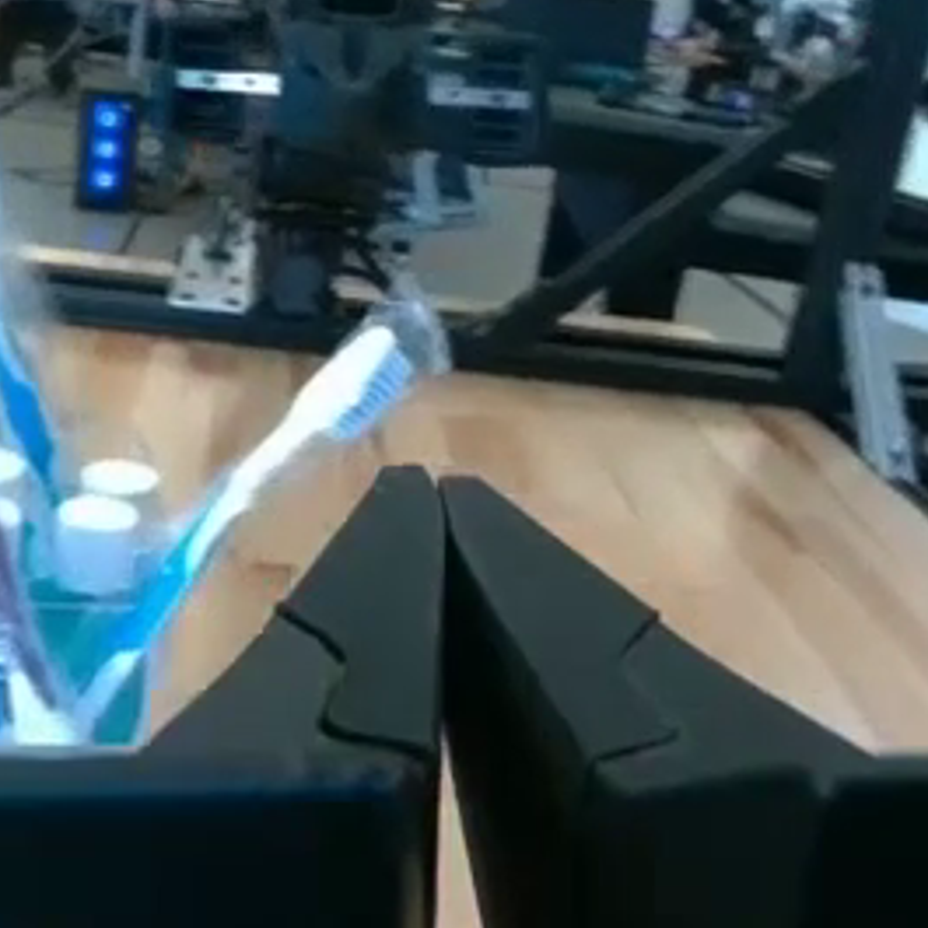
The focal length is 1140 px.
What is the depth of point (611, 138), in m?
1.076
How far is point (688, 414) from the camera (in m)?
0.753
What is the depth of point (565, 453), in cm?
66.1
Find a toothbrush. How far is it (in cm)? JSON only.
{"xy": [362, 383], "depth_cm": 28.8}
